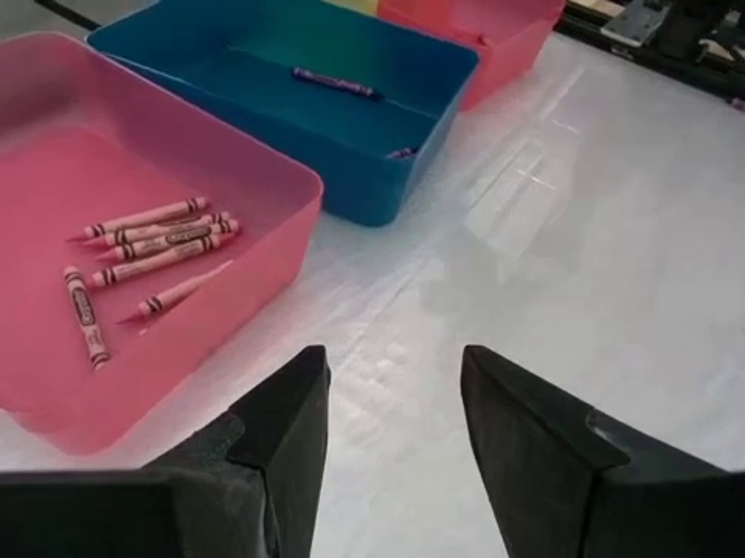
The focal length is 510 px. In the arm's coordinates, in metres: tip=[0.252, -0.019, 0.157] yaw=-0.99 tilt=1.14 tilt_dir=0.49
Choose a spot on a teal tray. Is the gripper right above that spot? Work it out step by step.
Teal tray: pixel (298, 132)
Going straight down, the gripper lands: below the picture
Offset right in the picture ≈ -0.028 m
Offset up in the picture ≈ 0.237 m
Picture right, in the arm's axes = (cos(yaw), sin(yaw)) = (cos(-0.99), sin(-0.99)) = (0.549, -0.836)
Picture up, in the arm's axes = (-sin(yaw), cos(yaw)) = (0.836, 0.549)
Move = offset right · picture right + offset up · picture up = -0.028 · (0.549, -0.836) + 0.237 · (0.836, 0.549) = (0.183, 0.154) m
New position = tip + move = (0.252, -0.019) + (0.183, 0.154) = (0.435, 0.135) m
Distance to move = √(0.183² + 0.154²) = 0.239 m
Lined up (within 0.02 m)? 0.239 ≥ 0.02, so no
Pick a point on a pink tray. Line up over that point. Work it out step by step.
Pink tray: pixel (19, 233)
Going straight down, the gripper lands: below the picture
Offset right in the picture ≈ -0.193 m
Offset up in the picture ≈ 0.180 m
Picture right, in the arm's axes = (cos(yaw), sin(yaw)) = (cos(-0.99), sin(-0.99)) = (0.549, -0.836)
Picture up, in the arm's axes = (-sin(yaw), cos(yaw)) = (0.836, 0.549)
Move = offset right · picture right + offset up · picture up = -0.193 · (0.549, -0.836) + 0.180 · (0.836, 0.549) = (0.045, 0.260) m
New position = tip + move = (0.252, -0.019) + (0.045, 0.260) = (0.297, 0.241) m
Distance to move = √(0.045² + 0.260²) = 0.264 m
Lined up already (within 0.02 m)? 0.264 ≥ 0.02, so no
